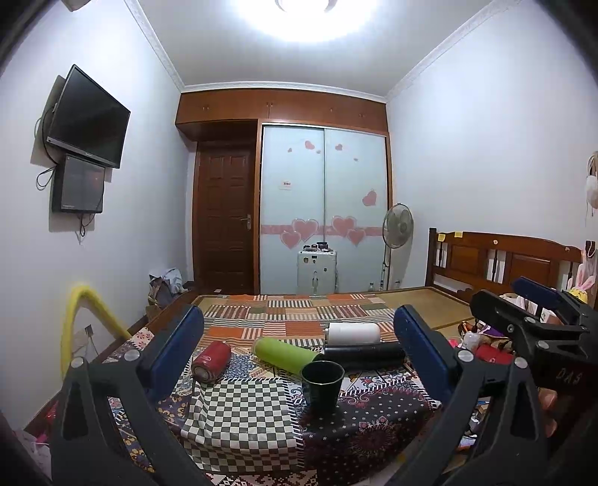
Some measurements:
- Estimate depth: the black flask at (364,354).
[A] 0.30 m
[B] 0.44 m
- B
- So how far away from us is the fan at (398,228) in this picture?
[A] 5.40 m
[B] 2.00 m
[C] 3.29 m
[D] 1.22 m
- B
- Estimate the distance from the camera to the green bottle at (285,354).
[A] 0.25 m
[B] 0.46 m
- B
